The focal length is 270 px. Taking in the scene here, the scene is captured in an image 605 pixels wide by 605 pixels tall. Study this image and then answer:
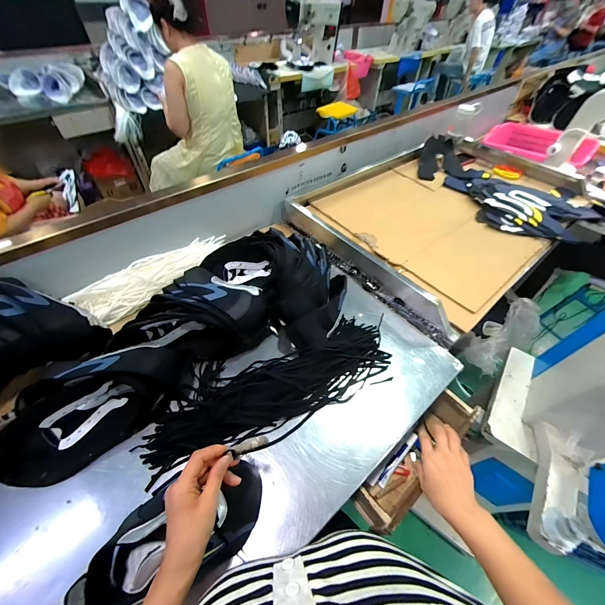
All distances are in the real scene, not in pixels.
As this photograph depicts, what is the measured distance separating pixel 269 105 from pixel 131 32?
1019 millimetres

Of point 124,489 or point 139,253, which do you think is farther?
point 139,253

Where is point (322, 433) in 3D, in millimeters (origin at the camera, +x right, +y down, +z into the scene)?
(38, 251, 524)

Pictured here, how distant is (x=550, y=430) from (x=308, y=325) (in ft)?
1.902

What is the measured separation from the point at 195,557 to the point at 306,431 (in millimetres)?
252

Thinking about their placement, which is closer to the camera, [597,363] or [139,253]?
[597,363]

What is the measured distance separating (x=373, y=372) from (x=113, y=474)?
51.9 cm

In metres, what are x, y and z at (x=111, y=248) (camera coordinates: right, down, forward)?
(-0.508, -0.144, 0.726)

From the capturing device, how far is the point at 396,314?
69.9 cm

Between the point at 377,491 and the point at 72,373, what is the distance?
64.4cm

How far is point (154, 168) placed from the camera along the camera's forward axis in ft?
6.167

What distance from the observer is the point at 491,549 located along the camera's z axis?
354mm

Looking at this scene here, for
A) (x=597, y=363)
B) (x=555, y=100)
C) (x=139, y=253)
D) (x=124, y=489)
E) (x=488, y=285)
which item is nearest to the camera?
(x=124, y=489)

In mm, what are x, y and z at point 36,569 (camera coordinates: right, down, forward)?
(-390, 392, 402)

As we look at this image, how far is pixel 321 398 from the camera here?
21.98 inches

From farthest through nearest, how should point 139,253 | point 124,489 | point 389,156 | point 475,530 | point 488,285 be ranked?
1. point 389,156
2. point 139,253
3. point 488,285
4. point 124,489
5. point 475,530

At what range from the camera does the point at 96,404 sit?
54.1 centimetres

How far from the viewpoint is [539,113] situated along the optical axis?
167.6 centimetres

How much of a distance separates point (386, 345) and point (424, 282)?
0.743 ft

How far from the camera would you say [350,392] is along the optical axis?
57.6cm

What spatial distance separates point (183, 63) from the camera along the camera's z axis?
140.1cm

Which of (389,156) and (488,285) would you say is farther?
(389,156)

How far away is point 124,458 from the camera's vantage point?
0.485 m
